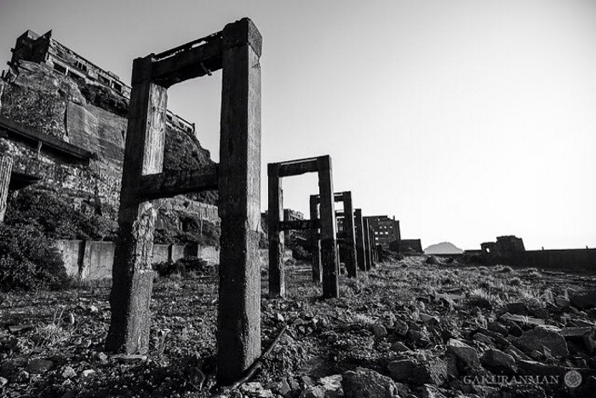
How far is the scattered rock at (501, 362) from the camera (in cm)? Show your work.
Endpoints: (481, 358), (515, 362)
Actual size ≈ 33.2 cm
Apparent size = √((515 - 481)² + (362 - 358)²) = 34 px
Focal length ≈ 270 px
Distance from the camera = focal length × actual size / apparent size = 270 × 33.2 / 34 = 263.6 cm
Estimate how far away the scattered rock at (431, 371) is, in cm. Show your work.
Endpoints: (412, 371), (447, 371)
Actual size ≈ 33.0 cm
Apparent size = 447 - 412 = 35 px
Distance from the camera = focal length × actual size / apparent size = 270 × 33.0 / 35 = 254.6 cm
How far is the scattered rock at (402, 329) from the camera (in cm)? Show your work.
Endpoints: (401, 320), (401, 336)
Actual size ≈ 22.2 cm
Apparent size = 336 - 320 = 16 px
Distance from the camera = focal length × actual size / apparent size = 270 × 22.2 / 16 = 374.6 cm
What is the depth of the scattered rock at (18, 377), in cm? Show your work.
Endpoints: (10, 376), (29, 376)
Actual size ≈ 17.6 cm
Apparent size = 29 - 10 = 19 px
Distance from the camera = focal length × actual size / apparent size = 270 × 17.6 / 19 = 250.1 cm
